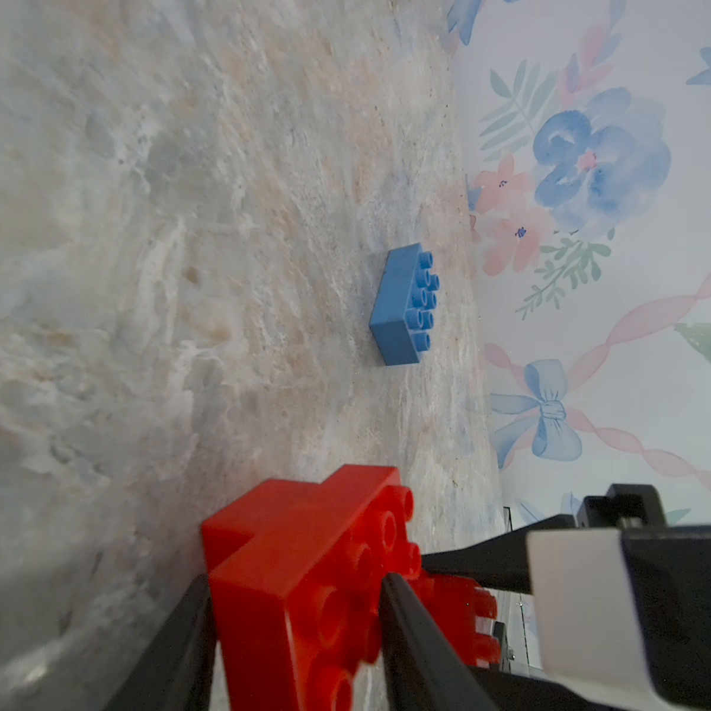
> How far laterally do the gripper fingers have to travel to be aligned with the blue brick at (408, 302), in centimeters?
5.8 cm to the right
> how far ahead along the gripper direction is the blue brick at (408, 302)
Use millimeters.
138 mm
